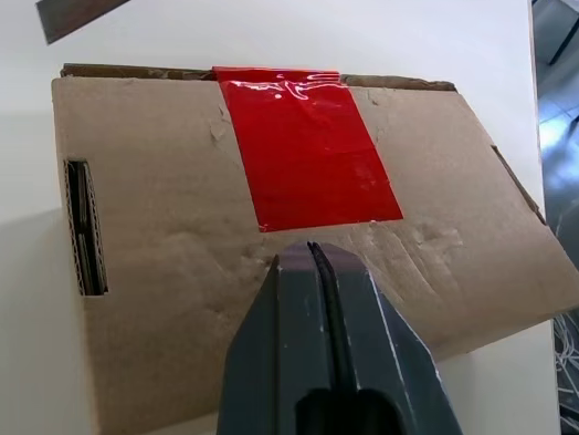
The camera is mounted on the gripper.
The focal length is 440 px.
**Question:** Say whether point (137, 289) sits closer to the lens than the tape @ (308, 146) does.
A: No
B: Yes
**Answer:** B

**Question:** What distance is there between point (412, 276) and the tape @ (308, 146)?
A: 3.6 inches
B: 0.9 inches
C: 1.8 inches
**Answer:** C

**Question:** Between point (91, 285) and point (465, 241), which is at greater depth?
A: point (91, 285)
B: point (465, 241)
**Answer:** B

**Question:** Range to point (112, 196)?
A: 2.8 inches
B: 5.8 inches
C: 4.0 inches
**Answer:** C

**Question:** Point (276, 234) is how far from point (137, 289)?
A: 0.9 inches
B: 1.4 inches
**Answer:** B

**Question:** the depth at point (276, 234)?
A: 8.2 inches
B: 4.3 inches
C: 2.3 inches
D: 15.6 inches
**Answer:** B

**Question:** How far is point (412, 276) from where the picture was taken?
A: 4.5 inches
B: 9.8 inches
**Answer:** A

